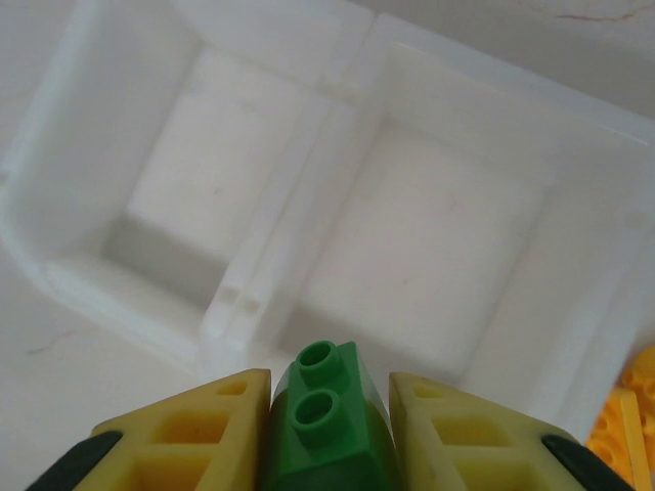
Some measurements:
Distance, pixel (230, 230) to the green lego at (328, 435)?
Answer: 183mm.
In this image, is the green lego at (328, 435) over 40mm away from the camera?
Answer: Yes.
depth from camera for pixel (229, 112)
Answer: 239mm.
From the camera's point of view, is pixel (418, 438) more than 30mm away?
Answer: Yes.
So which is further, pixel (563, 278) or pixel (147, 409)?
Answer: Pixel (563, 278).
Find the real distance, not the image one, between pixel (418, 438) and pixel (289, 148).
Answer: 118mm.
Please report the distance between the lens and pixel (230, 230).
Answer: 236mm.
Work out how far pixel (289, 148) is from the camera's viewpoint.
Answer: 156mm.
